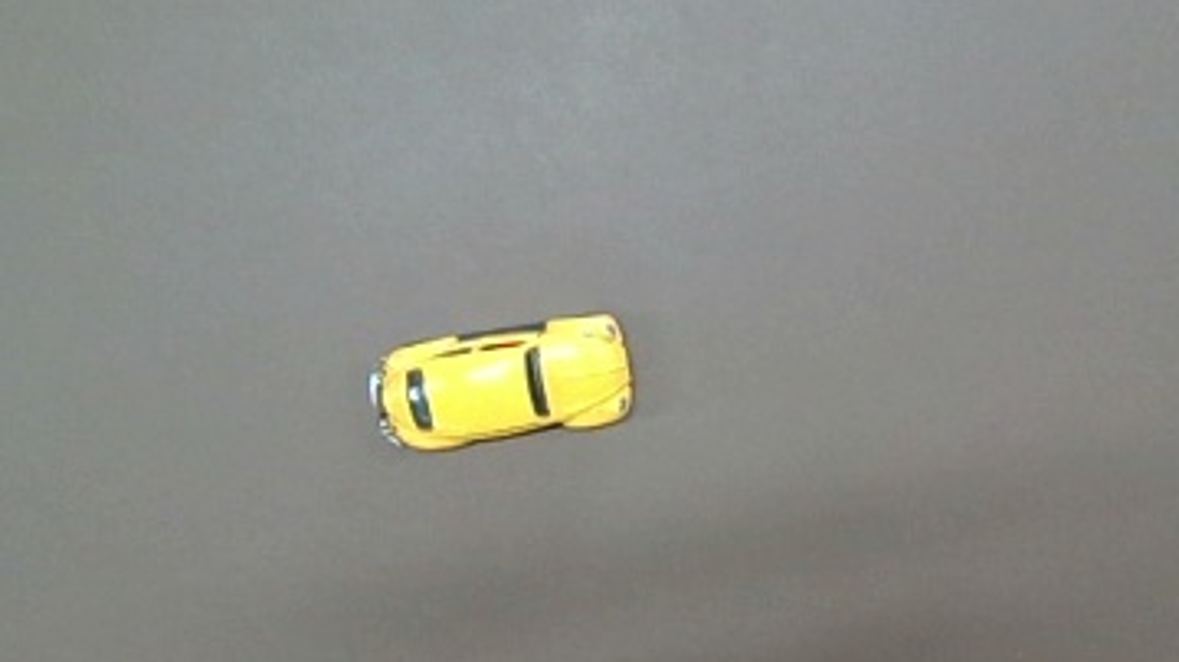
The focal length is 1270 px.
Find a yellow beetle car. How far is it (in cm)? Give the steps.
Pixel: (456, 391)
Edges: (375, 401), (631, 365)
Size in the image = √((631 - 375)² + (401 - 365)²) = 259 px
Real size ≈ 10.9 cm
Depth = focal length × real size / size in the image = 1270 × 10.9 / 259 = 53.4 cm
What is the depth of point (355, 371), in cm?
55.4
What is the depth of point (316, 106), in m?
0.532
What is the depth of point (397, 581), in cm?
57.1
